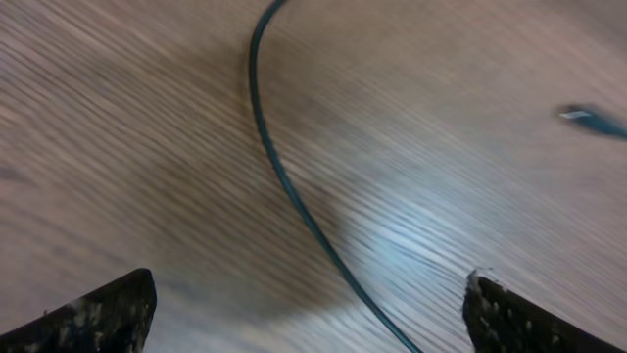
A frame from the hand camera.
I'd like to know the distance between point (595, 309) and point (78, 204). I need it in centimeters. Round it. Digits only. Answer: 30
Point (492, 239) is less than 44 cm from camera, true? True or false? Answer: True.
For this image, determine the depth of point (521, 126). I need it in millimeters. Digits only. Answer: 189
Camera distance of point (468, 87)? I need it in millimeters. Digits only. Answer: 188
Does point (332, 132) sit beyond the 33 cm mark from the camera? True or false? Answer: False.
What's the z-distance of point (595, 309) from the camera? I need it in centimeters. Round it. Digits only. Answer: 19
